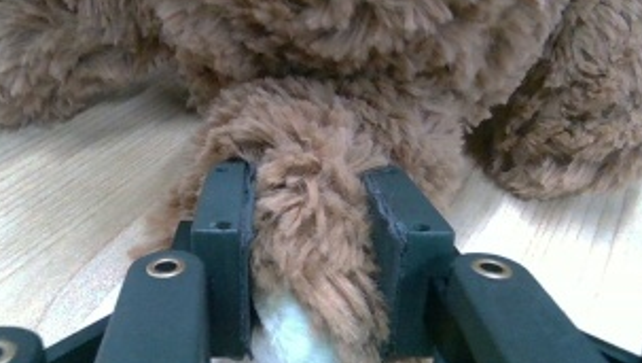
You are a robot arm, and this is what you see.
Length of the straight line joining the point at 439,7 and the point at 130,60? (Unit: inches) 4.0 inches
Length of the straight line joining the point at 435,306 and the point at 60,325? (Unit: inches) 3.7 inches
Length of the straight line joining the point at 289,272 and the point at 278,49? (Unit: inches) 2.1 inches
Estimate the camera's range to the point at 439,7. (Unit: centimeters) 10.4 centimeters
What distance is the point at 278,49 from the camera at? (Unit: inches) 4.2 inches
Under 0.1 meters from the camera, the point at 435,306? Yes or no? yes
